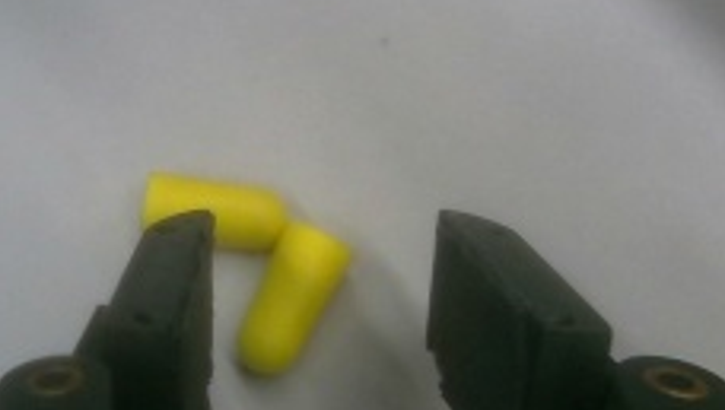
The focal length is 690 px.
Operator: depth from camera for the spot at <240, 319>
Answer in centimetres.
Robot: 11.8 cm
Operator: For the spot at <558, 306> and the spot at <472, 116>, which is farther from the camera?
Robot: the spot at <472, 116>
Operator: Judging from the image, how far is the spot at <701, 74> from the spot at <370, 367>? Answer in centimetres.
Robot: 8.7 cm
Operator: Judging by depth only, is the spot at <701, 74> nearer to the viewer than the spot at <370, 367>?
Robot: nope
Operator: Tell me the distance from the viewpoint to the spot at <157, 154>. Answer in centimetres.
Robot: 12.8 cm
